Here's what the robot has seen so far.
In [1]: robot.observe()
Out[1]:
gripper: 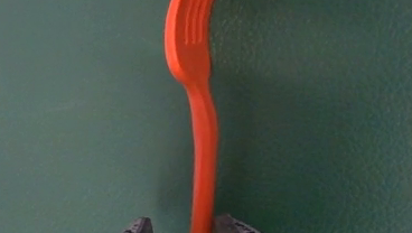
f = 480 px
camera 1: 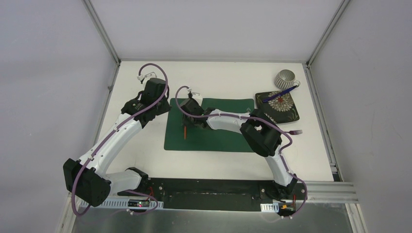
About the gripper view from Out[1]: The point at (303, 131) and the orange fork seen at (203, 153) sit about 2.9 centimeters from each other.
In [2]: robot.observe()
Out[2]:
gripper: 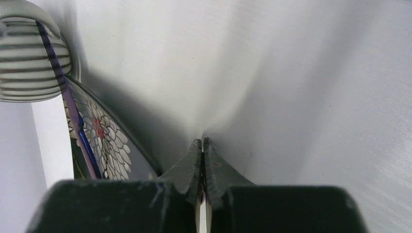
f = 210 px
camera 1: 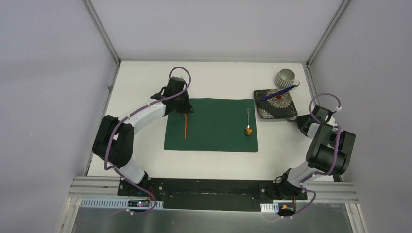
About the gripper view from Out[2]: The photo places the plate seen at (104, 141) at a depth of 19.4 centimeters.
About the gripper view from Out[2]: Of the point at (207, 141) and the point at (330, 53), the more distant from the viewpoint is the point at (207, 141).
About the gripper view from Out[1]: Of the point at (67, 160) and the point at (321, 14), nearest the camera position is the point at (321, 14).
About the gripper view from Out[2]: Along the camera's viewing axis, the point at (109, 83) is 20.8 centimeters out.
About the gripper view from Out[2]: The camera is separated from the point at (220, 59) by 12.5 centimeters.
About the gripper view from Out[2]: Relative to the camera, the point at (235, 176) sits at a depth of 8.3 centimeters.
